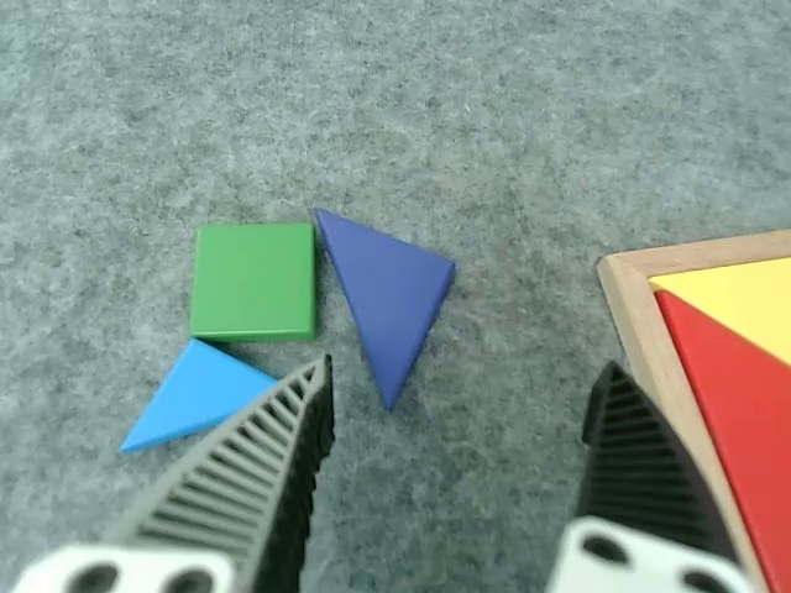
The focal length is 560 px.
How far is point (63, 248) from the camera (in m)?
0.172
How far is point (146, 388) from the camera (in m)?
0.156
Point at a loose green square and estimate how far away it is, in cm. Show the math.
Pixel: (252, 281)
Edge pixels: (192, 282), (317, 282)
Apparent size = 317 - 192 = 125 px
Actual size ~ 3.5 cm
Distance = focal length * actual size / apparent size = 560 * 3.5 / 125 = 15.7 cm
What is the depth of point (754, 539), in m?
0.144
